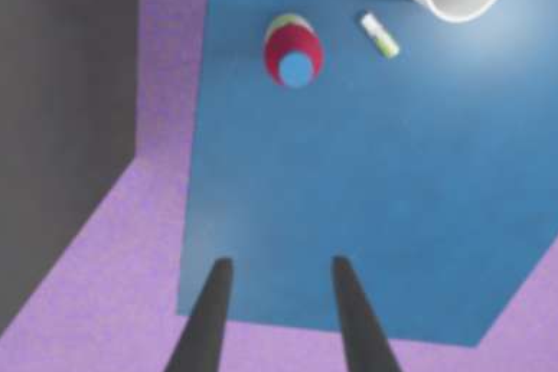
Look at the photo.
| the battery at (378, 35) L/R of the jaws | right |
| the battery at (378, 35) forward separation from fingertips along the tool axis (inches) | 16.3 |
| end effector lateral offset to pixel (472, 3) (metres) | 0.213 to the right |
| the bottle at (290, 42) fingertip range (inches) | 10.9 |
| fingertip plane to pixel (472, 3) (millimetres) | 350 |
